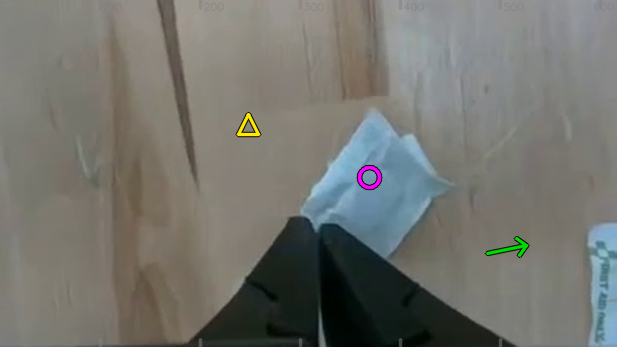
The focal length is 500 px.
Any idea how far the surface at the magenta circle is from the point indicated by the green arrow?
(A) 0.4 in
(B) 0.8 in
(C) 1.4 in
C

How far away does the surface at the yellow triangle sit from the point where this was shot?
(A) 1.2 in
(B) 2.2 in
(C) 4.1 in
C

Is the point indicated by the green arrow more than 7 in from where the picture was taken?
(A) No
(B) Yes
A

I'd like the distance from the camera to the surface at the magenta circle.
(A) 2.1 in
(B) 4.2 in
B

